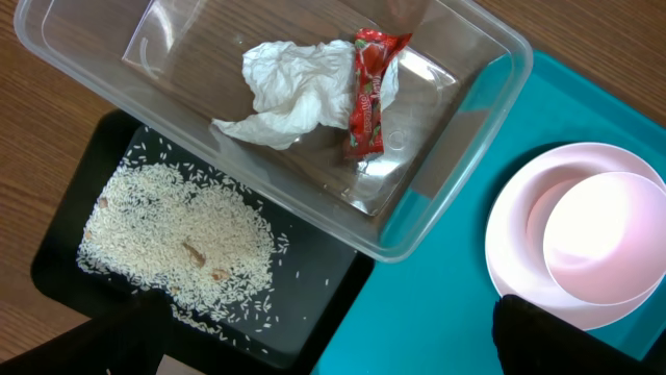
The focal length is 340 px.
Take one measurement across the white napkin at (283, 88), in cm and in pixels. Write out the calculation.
True span ≈ 9.7 cm
Endpoints: (283, 42), (283, 149)
Apparent span = 149 − 42 = 107 px
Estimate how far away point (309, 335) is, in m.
0.353
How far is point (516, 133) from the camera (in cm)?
33.1
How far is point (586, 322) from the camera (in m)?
0.338
